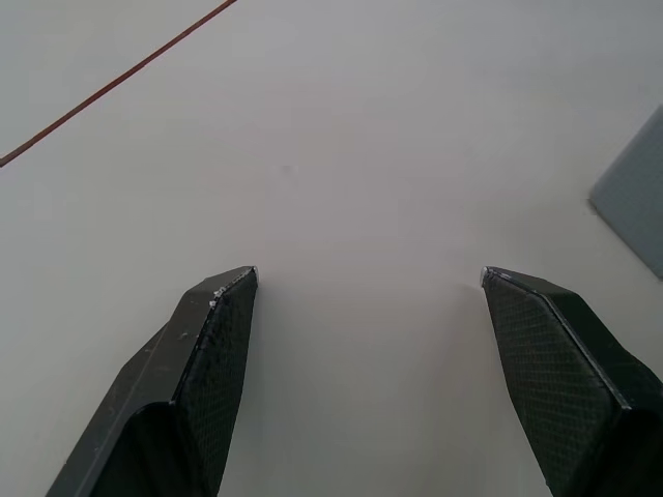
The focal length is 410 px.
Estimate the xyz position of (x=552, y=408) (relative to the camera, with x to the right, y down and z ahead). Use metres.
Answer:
(0.037, 0.027, 0.068)

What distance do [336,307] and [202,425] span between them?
4.7cm

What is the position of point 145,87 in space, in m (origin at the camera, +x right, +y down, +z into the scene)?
(-0.067, -0.057, 0.145)

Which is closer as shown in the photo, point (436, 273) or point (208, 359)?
point (208, 359)

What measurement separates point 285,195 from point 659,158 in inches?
3.86

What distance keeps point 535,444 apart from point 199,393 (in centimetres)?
6.0

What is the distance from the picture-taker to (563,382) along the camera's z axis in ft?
0.213

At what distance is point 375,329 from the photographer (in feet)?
0.326

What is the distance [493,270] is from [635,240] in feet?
0.183

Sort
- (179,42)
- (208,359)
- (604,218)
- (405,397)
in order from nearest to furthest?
(208,359) < (405,397) < (604,218) < (179,42)

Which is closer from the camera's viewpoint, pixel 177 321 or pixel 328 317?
pixel 177 321

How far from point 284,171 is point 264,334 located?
5.1 centimetres

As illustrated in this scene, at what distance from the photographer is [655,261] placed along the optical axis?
0.112 metres

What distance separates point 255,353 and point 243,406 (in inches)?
0.48

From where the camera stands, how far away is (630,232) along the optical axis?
11.5 cm

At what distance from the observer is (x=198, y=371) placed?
6.1 centimetres

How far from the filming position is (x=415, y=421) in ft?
0.287

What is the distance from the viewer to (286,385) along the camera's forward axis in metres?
0.091

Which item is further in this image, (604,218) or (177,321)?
(604,218)

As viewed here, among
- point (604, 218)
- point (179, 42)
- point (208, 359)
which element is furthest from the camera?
point (179, 42)

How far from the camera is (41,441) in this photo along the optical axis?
82mm

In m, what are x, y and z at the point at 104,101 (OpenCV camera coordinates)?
(-0.079, -0.050, 0.140)

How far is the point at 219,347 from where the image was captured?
0.070m
